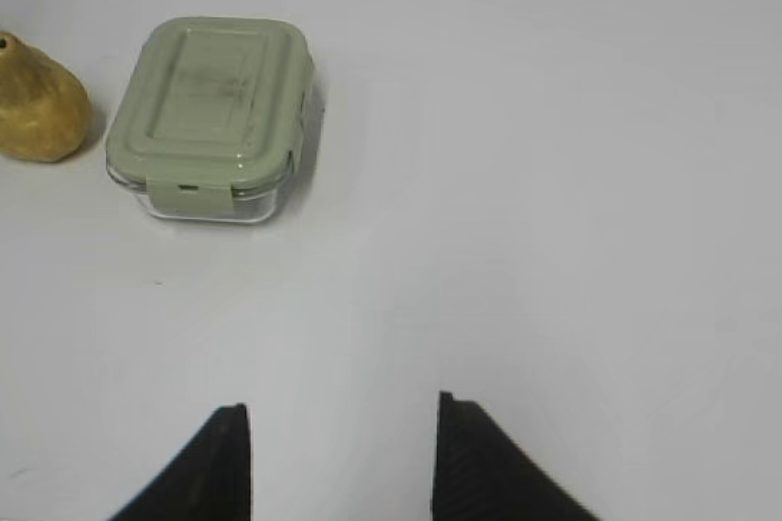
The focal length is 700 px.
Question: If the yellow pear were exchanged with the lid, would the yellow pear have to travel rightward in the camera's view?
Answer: yes

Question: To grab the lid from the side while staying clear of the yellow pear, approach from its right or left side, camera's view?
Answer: right

